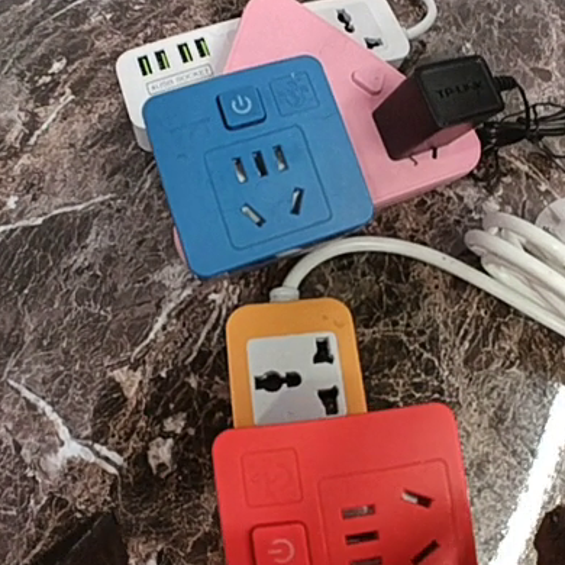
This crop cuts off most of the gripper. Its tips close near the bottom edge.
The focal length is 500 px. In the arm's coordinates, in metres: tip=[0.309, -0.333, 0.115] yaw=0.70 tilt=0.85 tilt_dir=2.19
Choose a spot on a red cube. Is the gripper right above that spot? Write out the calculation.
Red cube: pixel (346, 533)
Spot straight below the gripper: (333, 542)
Error right in the image ≈ 0.003 m
Error up in the image ≈ 0.002 m
Image right, in the arm's axes = (cos(yaw), sin(yaw)) = (cos(0.70), sin(0.70)) = (0.765, 0.644)
Image up, in the arm's axes = (-sin(yaw), cos(yaw)) = (-0.644, 0.765)
Move = error right · image right + error up · image up = 0.003 · (0.765, 0.644) + 0.002 · (-0.644, 0.765) = (0.001, 0.003) m
Goal = tip + move = (0.309, -0.333) + (0.001, 0.003) = (0.310, -0.330) m
Distance to move = √(0.001² + 0.003²) = 0.003 m
Lined up (within 0.02 m)? 0.003 < 0.02, so yes
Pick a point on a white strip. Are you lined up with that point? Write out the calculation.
White strip: pixel (181, 64)
Spot straight below the gripper: (333, 542)
Error right in the image ≈ -0.070 m
Error up in the image ≈ 0.208 m
Image right, in the arm's axes = (cos(yaw), sin(yaw)) = (cos(0.70), sin(0.70)) = (0.765, 0.644)
Image up, in the arm's axes = (-sin(yaw), cos(yaw)) = (-0.644, 0.765)
Move = error right · image right + error up · image up = -0.070 · (0.765, 0.644) + 0.208 · (-0.644, 0.765) = (-0.188, 0.114) m
Goal = tip + move = (0.309, -0.333) + (-0.188, 0.114) = (0.121, -0.219) m
Distance to move = √((-0.188)² + 0.114²) = 0.220 m
Lined up (within 0.02 m)? 0.220 ≥ 0.02, so no
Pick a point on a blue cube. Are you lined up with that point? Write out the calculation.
Blue cube: pixel (260, 167)
Spot straight below the gripper: (333, 542)
Error right in the image ≈ -0.020 m
Error up in the image ≈ 0.102 m
Image right, in the arm's axes = (cos(yaw), sin(yaw)) = (cos(0.70), sin(0.70)) = (0.765, 0.644)
Image up, in the arm's axes = (-sin(yaw), cos(yaw)) = (-0.644, 0.765)
Move = error right · image right + error up · image up = -0.020 · (0.765, 0.644) + 0.102 · (-0.644, 0.765) = (-0.081, 0.065) m
Goal = tip + move = (0.309, -0.333) + (-0.081, 0.065) = (0.228, -0.268) m
Distance to move = √((-0.081)² + 0.065²) = 0.104 m
Lined up (within 0.02 m)? 0.104 ≥ 0.02, so no
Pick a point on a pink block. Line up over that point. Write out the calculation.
Pink block: pixel (326, 42)
Spot straight below the gripper: (333, 542)
Error right in the image ≈ 0.003 m
Error up in the image ≈ 0.202 m
Image right, in the arm's axes = (cos(yaw), sin(yaw)) = (cos(0.70), sin(0.70)) = (0.765, 0.644)
Image up, in the arm's axes = (-sin(yaw), cos(yaw)) = (-0.644, 0.765)
Move = error right · image right + error up · image up = 0.003 · (0.765, 0.644) + 0.202 · (-0.644, 0.765) = (-0.128, 0.156) m
Goal = tip + move = (0.309, -0.333) + (-0.128, 0.156) = (0.181, -0.177) m
Distance to move = √((-0.128)² + 0.156²) = 0.202 m
Lined up before moving (within 0.02 m)? 0.202 ≥ 0.02, so no
